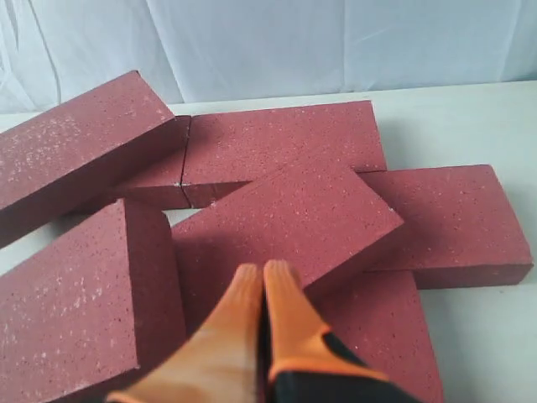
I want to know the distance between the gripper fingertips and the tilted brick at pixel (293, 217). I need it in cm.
26.4

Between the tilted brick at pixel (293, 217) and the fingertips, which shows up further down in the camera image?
the fingertips

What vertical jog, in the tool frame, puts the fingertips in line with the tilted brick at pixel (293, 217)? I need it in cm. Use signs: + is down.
9.1

